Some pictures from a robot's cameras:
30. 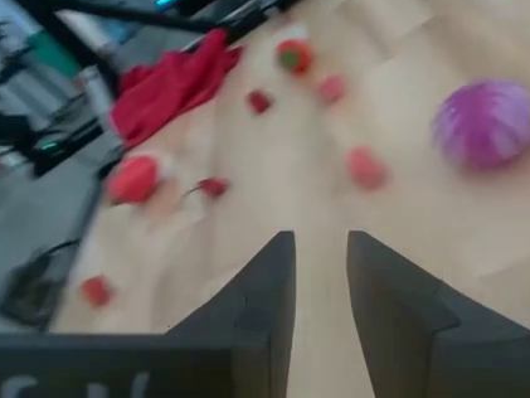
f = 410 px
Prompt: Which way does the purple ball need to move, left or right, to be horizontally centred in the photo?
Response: left

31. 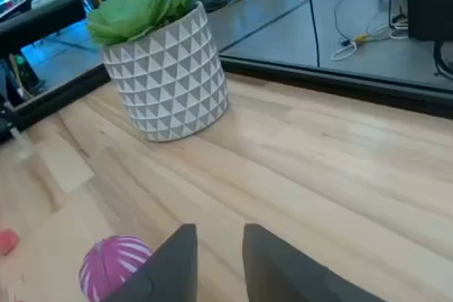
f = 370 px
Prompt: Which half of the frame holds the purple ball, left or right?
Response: left

